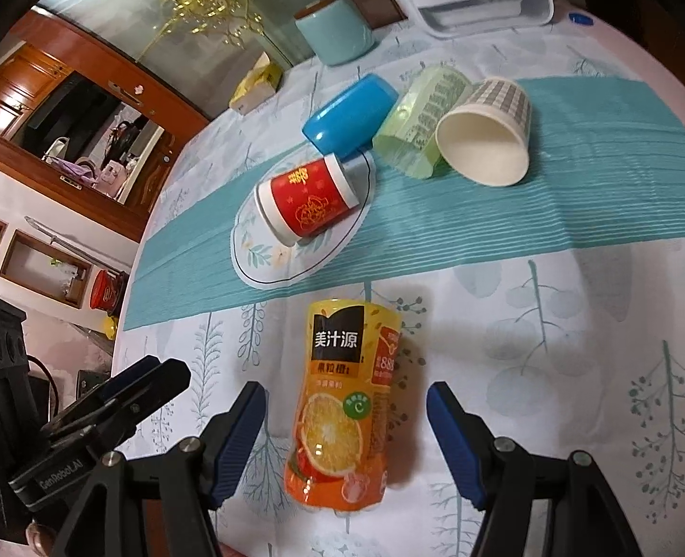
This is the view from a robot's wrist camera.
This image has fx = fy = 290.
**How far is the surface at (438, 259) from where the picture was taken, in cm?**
Roughly 21 centimeters.

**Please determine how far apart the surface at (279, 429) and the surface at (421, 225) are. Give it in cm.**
It's about 21 centimeters.

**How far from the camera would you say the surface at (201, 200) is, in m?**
Its depth is about 0.47 meters.

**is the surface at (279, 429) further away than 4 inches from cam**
yes

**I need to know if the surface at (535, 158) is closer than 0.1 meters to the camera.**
no

